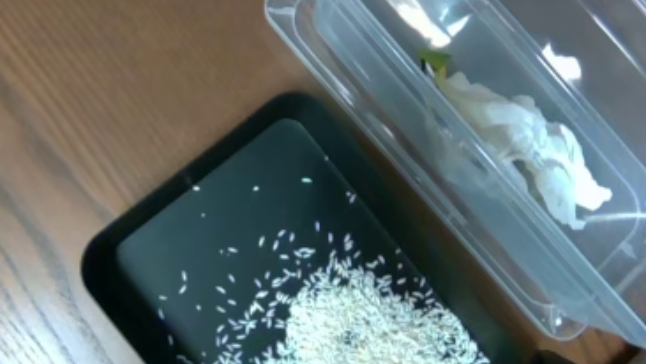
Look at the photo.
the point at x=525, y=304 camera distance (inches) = 16.8
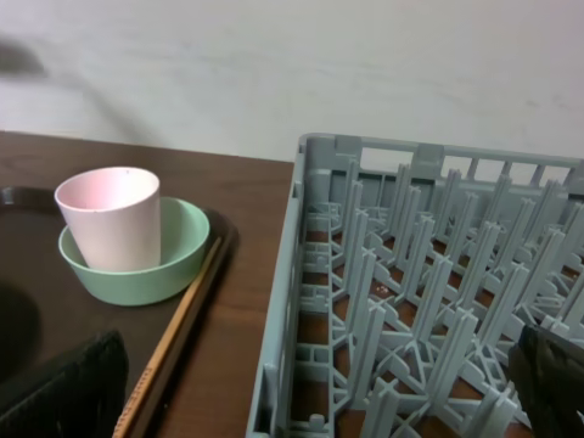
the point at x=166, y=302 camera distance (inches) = 13.1
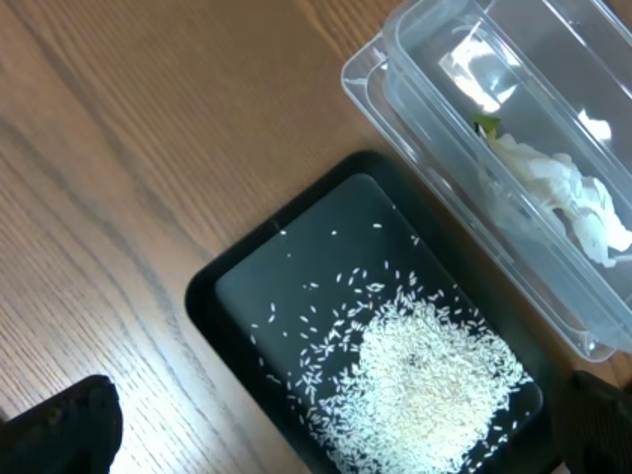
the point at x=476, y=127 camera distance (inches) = 16.0
